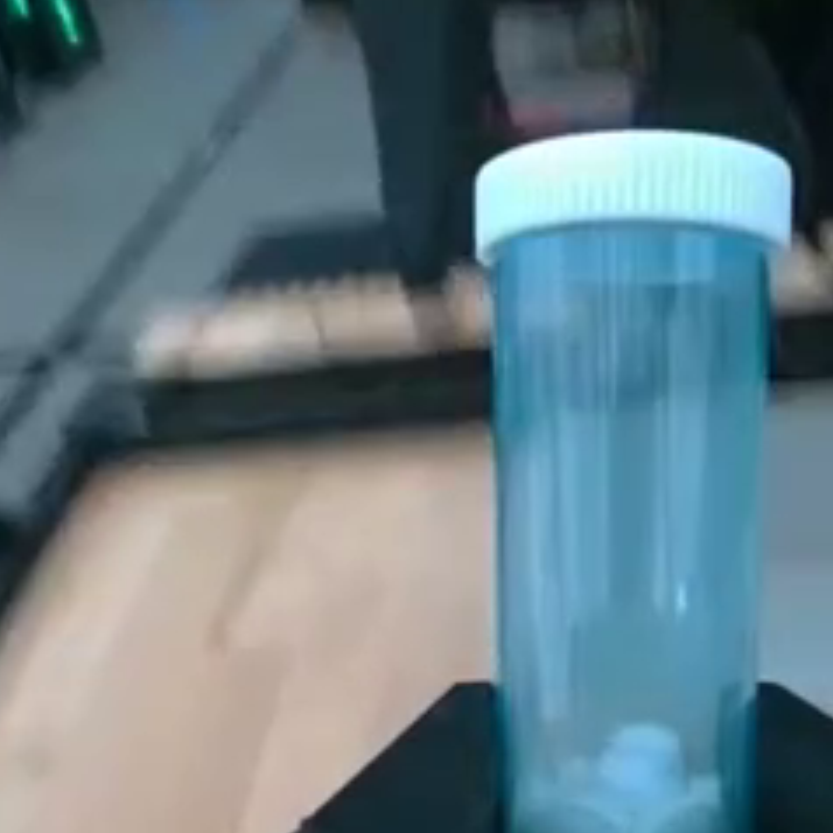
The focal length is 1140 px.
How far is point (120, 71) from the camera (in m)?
4.575
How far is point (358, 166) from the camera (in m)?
3.352
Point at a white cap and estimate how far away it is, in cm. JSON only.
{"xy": [631, 176], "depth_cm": 8.8}
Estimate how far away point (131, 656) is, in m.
0.528
